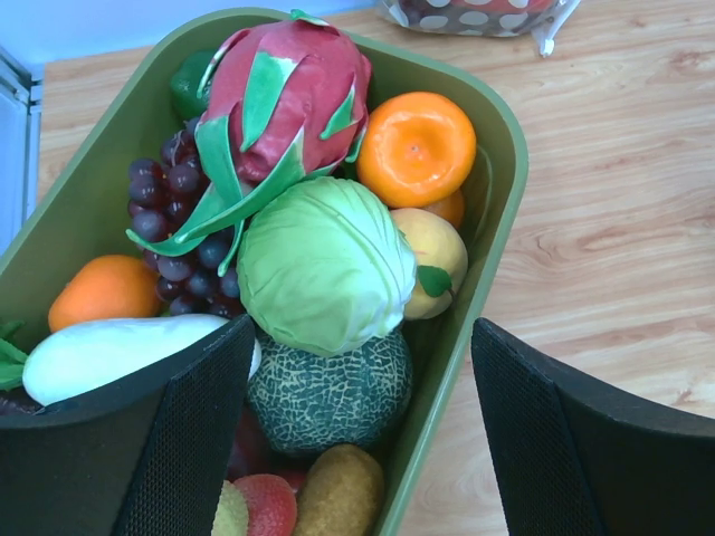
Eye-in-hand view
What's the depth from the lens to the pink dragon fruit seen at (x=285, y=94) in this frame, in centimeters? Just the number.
23.8
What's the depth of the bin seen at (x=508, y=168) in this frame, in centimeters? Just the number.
28.3
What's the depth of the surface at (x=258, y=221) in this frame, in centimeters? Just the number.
23.3
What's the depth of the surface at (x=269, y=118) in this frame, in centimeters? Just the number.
23.8
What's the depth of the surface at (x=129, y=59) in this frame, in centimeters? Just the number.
52.2
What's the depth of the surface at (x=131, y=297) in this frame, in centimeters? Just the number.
28.2
